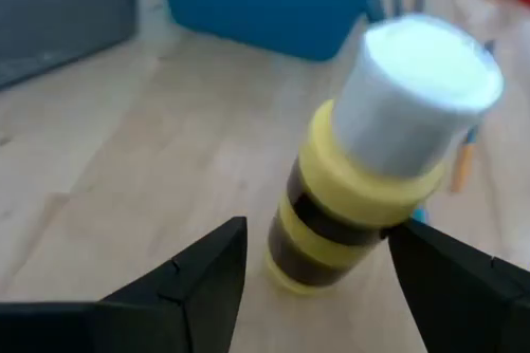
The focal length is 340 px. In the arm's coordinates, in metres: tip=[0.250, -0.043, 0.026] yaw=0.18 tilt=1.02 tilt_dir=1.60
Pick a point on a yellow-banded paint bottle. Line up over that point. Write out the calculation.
Yellow-banded paint bottle: at (367, 201)
Spot straight below the gripper: (316, 226)
Offset right in the image ≈ 0.001 m
Offset up in the image ≈ -0.010 m (measured in the arm's xy plane; from this camera angle, the point appears above the landing spot)
Image right, in the arm's axes = (cos(yaw), sin(yaw)) = (cos(0.18), sin(0.18)) = (0.984, 0.179)
Image up, in the arm's axes = (-sin(yaw), cos(yaw)) = (-0.179, 0.984)
Move = offset right * image right + offset up * image up = 0.001 * (0.984, 0.179) + (-0.010) * (-0.179, 0.984) = (0.003, -0.010) m
Target = tip + move = (0.250, -0.043) + (0.003, -0.010) = (0.253, -0.053) m
Distance to move = sqrt(0.003^2 + (-0.010)^2) = 0.010 m
Lined up before moving (within 0.02 m)? 0.010 < 0.02, so yes
